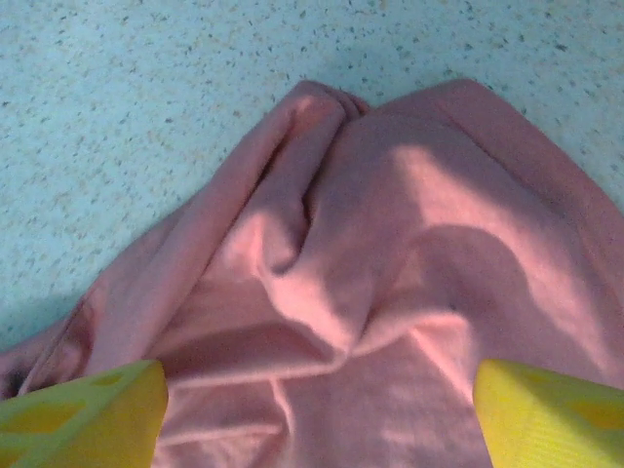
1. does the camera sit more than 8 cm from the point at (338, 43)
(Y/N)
Y.
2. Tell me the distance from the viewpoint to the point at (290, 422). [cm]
19
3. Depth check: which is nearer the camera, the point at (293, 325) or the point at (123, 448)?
point at (123, 448)
